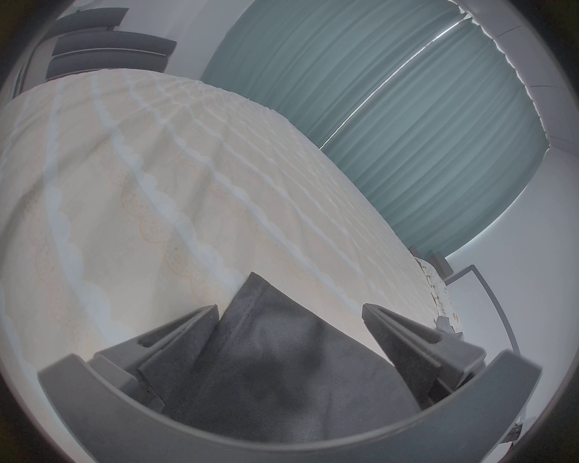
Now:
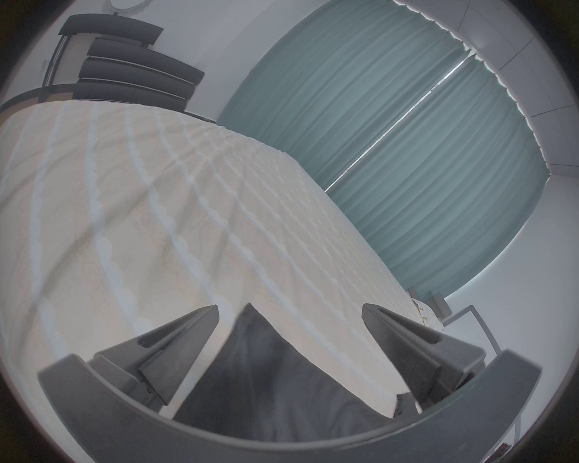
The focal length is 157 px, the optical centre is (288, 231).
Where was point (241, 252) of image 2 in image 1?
[231, 192]
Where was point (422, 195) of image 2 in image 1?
[422, 150]
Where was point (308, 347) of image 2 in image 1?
[328, 305]
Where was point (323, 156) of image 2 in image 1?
[314, 112]
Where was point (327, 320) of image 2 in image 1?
[344, 273]
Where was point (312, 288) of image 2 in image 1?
[322, 236]
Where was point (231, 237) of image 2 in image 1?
[216, 175]
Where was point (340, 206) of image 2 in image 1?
[336, 164]
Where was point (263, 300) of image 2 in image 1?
[265, 248]
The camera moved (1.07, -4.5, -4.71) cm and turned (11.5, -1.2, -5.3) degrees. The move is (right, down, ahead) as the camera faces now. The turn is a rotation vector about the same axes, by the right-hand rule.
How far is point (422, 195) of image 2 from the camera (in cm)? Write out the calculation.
Match in image 1: (422, 150)
Lens distortion: too large to triangulate
Depth by eye: about 107.4 cm
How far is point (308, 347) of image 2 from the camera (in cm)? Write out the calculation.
Match in image 1: (328, 305)
Lens distortion: too large to triangulate
Depth by eye: about 18.4 cm
